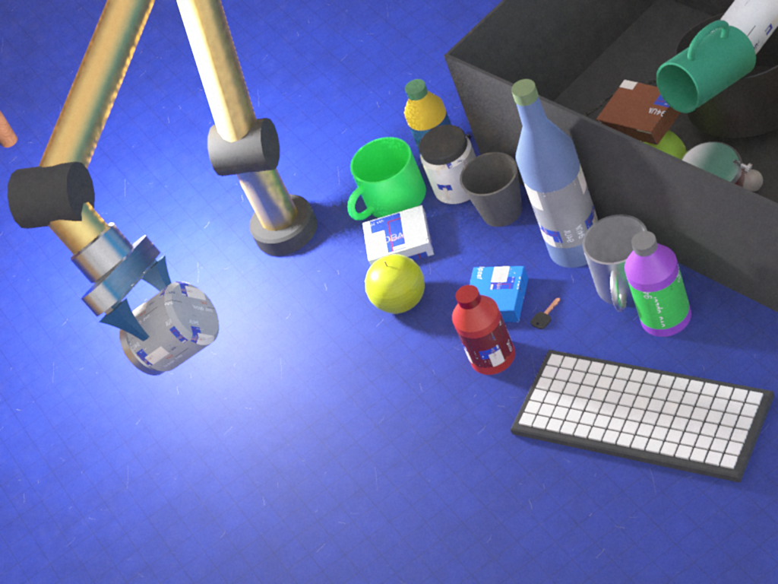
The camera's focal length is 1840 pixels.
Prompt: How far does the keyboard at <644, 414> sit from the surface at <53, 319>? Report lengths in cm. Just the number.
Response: 93

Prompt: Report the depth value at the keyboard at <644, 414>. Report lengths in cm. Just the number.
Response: 226

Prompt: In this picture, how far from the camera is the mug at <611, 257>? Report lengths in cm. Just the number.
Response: 245

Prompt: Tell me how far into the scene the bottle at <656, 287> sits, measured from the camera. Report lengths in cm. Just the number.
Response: 228

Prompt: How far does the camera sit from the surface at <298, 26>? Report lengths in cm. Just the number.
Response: 298

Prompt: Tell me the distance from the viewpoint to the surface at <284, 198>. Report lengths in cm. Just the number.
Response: 261

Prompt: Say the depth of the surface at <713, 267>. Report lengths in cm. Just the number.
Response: 236

